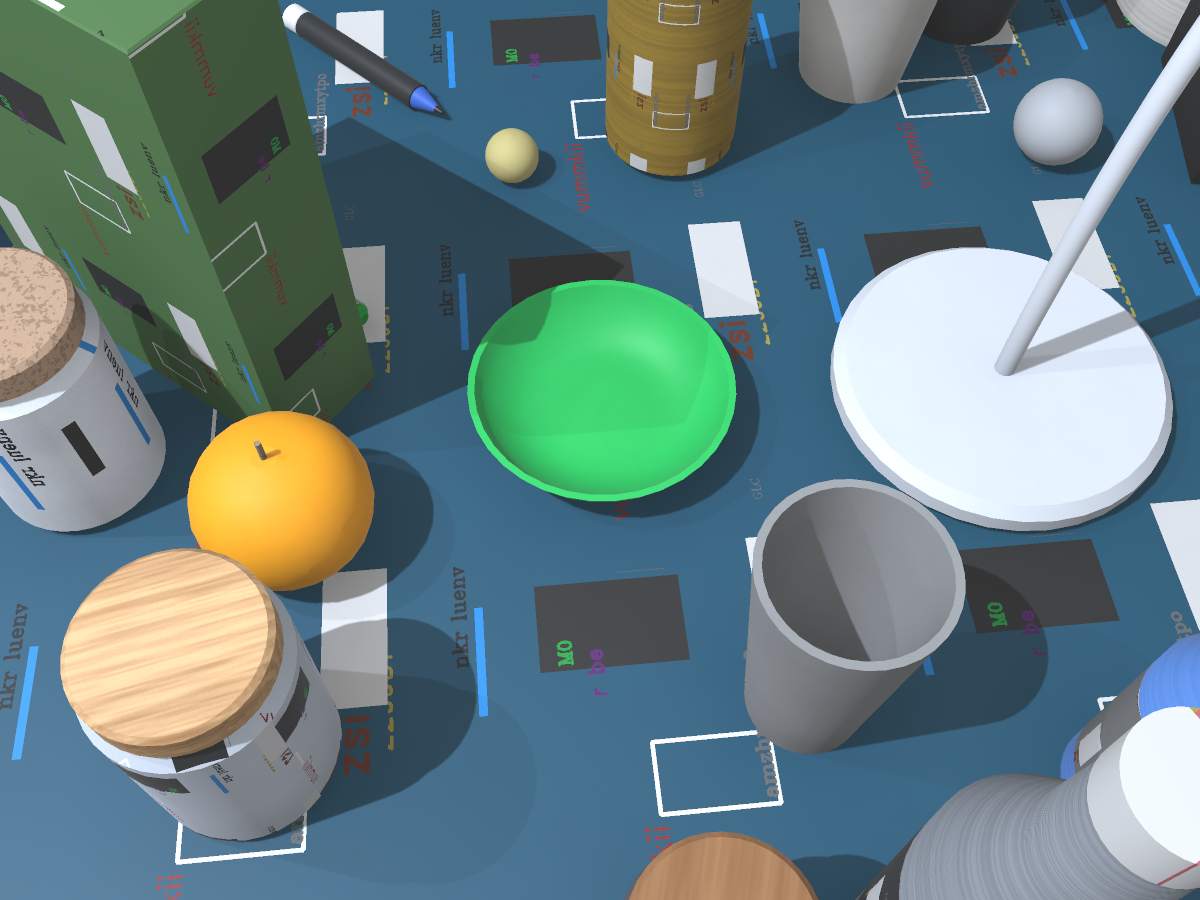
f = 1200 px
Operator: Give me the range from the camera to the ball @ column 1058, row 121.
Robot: Approx. 59.0 centimeters
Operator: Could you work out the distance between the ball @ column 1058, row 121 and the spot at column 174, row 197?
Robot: Approx. 42.4 centimeters
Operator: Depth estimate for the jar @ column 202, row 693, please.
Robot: Approx. 35.5 centimeters
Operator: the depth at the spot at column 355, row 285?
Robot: Approx. 57.6 centimeters
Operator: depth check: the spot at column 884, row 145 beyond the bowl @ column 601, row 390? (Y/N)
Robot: Y
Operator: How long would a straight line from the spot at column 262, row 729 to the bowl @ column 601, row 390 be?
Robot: Approx. 23.0 centimeters
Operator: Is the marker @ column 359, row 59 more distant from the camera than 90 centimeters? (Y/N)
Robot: N
